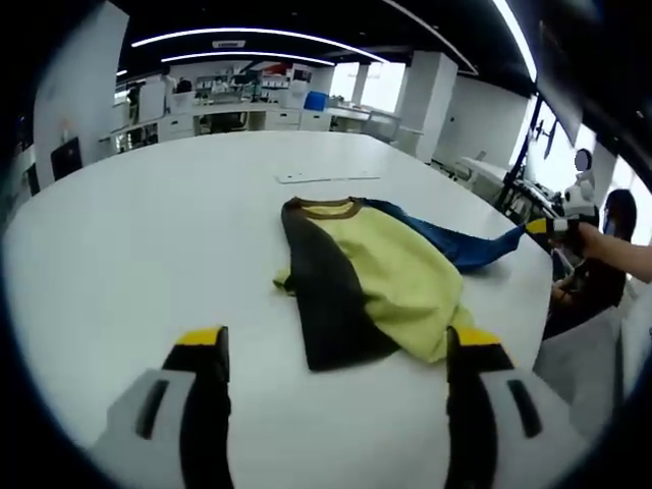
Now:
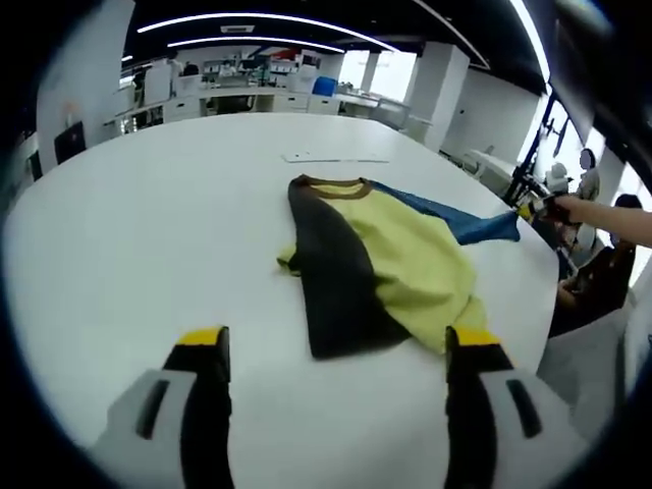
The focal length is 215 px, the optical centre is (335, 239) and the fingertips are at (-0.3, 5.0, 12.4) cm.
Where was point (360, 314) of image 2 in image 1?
[351, 329]
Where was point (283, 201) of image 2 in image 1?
[277, 223]
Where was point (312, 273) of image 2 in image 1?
[307, 294]
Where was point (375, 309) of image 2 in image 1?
[365, 324]
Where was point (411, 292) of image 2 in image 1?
[397, 309]
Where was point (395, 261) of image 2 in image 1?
[383, 278]
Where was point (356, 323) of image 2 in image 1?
[348, 338]
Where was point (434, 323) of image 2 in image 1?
[421, 335]
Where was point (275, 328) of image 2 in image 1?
[273, 344]
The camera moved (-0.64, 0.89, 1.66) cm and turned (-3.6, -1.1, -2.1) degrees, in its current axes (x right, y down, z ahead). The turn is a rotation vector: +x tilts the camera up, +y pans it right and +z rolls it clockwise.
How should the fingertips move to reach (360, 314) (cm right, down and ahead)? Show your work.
Same point in image 1: (351, 329)
Lens distortion: small
With the camera's turn undone = (351, 329) rotated by (3.6, 1.1, 2.1) degrees = (352, 314)
Parallax in x = 352 - 360 = -8 px, too small to triangulate
Depth ~ 18.0 cm
Right of the camera ~ 2.2 cm
Down from the camera ~ 6.6 cm
Offset = (right, down, depth) - fingertips = (2.2, 6.6, 18.0) - (-0.3, 5.0, 12.4) = (2.5, 1.6, 5.6) cm
Between the fingers? no
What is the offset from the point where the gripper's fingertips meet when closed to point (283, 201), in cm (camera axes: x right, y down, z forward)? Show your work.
Same point in image 1: (277, 223)
Lens distortion: small
With the camera's turn undone = (277, 223) rotated by (3.6, 1.1, 2.1) degrees = (282, 207)
Parallax in y = 207 - 201 = 6 px, too small to triangulate
Depth ~ 32.2 cm
Right of the camera ~ -8.0 cm
Down from the camera ~ -5.9 cm
Offset = (right, down, depth) - fingertips = (-8.0, -5.9, 32.2) - (-0.3, 5.0, 12.4) = (-7.7, -10.9, 19.8) cm
Between the fingers? no
